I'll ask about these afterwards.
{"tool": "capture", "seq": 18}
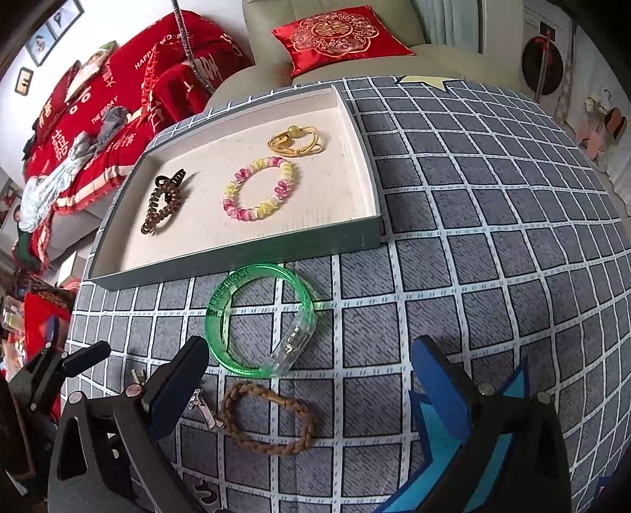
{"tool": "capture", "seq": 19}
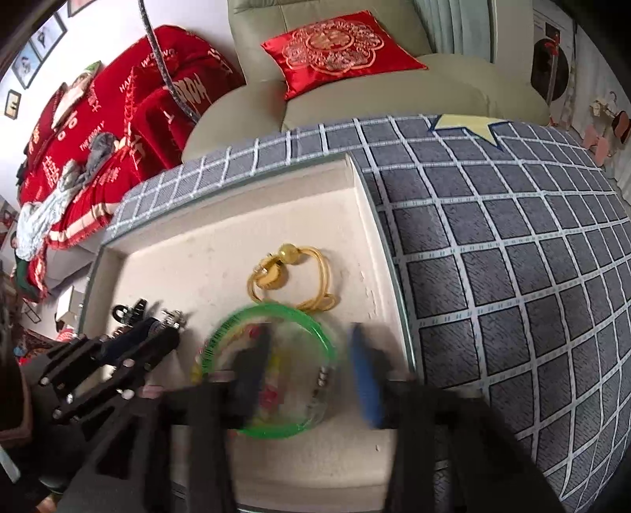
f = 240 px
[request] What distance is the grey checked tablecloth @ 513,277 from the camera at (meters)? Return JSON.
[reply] {"value_m": 0.118}
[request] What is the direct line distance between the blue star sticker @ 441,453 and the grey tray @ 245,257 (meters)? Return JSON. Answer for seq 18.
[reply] {"value_m": 0.176}
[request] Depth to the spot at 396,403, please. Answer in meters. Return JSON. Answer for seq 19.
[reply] {"value_m": 0.068}
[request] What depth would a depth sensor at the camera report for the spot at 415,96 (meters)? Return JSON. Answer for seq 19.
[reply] {"value_m": 0.386}
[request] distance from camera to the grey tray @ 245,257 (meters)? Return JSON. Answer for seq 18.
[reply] {"value_m": 0.159}
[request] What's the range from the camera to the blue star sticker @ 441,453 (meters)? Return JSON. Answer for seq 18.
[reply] {"value_m": 0.092}
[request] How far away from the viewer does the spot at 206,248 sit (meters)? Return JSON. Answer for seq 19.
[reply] {"value_m": 0.192}
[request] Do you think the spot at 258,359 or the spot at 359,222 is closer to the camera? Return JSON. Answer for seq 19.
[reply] {"value": "spot at 258,359"}
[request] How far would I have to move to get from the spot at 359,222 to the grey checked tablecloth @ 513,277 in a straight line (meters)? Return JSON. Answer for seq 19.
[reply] {"value_m": 0.116}
